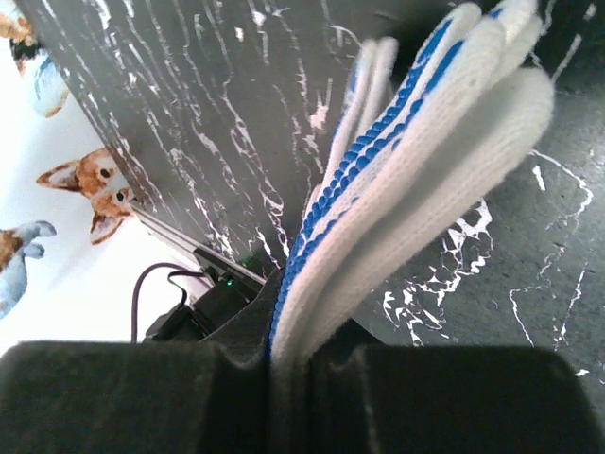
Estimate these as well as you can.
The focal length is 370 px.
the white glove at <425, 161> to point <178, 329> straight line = 40 centimeters
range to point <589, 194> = 13 centimeters
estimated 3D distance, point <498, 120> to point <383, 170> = 2 centimeters
